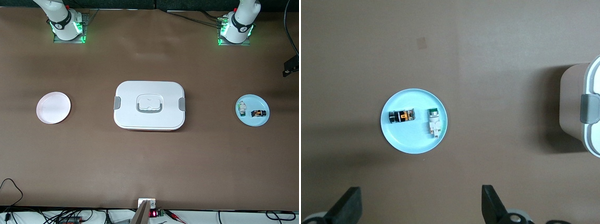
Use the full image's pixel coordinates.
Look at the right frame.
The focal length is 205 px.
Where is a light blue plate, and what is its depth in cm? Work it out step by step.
Location: (414, 144)
Endpoints: (380, 121), (447, 121)
Apparent size = 447 - 380 = 67 px
Real size ≈ 18.9 cm
Distance from the camera = focal length * real size / apparent size = 205 * 18.9 / 67 = 57.8 cm
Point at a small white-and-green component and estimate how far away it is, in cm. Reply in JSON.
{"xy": [434, 122], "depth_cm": 55.2}
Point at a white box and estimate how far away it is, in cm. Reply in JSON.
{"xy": [593, 142], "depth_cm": 44.2}
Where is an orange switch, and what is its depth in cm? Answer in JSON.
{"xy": [401, 116], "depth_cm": 55.1}
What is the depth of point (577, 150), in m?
0.60
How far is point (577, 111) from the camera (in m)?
0.47
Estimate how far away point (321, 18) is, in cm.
53.8
